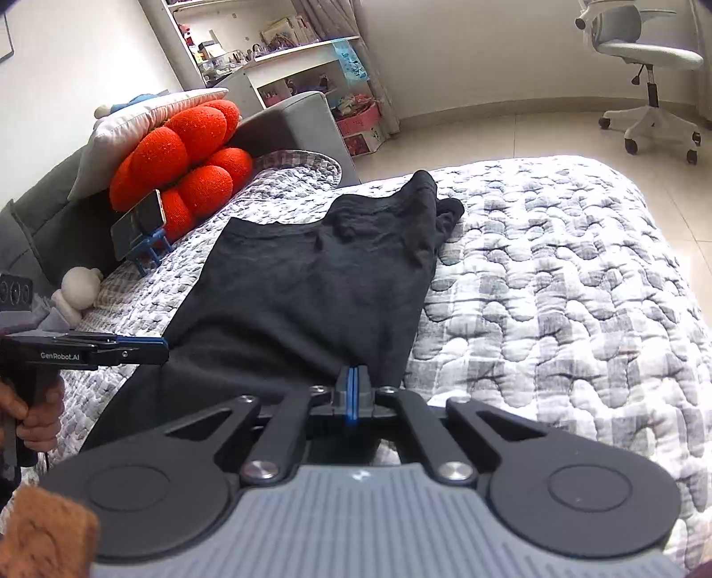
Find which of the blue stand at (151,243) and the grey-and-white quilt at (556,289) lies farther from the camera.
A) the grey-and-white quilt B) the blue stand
B)

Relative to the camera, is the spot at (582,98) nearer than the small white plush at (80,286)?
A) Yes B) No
B)

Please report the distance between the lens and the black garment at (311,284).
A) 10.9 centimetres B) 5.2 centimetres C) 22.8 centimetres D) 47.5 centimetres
C)

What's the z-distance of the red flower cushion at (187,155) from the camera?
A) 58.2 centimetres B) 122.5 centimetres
A)

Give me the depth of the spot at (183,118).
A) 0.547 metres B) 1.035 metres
A)

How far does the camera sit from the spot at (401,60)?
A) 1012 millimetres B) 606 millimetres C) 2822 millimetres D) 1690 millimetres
D)

